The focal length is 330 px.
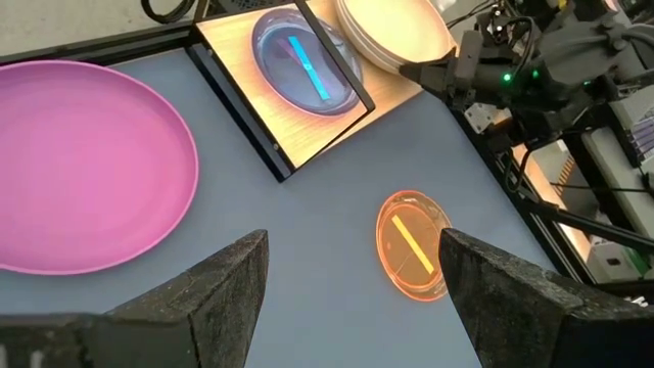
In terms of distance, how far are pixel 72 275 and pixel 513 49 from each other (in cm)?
52.5

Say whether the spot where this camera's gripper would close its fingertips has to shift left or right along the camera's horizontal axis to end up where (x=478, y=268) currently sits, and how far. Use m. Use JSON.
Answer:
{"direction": "right", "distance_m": 0.027}

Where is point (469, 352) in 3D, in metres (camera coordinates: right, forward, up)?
(0.204, 0.478, -0.241)

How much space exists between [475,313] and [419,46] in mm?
523

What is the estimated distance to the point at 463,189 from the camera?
1.943 feet

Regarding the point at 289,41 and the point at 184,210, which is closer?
the point at 184,210

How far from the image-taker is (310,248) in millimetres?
401

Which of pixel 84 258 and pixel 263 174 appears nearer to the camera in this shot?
pixel 84 258

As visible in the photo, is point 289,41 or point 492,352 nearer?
point 492,352

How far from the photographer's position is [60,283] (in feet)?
0.90

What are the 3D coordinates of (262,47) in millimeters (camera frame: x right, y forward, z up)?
(-80, 391, 165)

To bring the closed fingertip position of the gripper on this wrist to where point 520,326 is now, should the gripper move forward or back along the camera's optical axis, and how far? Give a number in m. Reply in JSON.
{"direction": "back", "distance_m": 0.041}

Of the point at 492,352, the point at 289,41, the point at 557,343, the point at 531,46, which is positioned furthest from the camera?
the point at 289,41

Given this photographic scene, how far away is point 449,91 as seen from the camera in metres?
0.42

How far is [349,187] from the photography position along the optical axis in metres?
0.46

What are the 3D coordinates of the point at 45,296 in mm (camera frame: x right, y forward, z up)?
(-231, 265, -89)

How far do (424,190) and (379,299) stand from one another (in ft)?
0.65

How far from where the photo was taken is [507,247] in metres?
0.60

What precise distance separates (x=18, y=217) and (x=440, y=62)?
465 millimetres

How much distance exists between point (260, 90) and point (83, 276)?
0.25 metres

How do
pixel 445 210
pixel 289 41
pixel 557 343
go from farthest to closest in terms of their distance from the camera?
pixel 445 210 > pixel 289 41 > pixel 557 343

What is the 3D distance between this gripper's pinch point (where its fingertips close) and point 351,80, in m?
0.19

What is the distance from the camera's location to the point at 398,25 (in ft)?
1.72

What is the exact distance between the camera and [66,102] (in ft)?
1.01

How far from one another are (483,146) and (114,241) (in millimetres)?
617

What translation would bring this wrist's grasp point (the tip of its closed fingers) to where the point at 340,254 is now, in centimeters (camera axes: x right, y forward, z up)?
(0.4, 31.2, -6.7)

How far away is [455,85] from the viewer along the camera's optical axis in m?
0.37
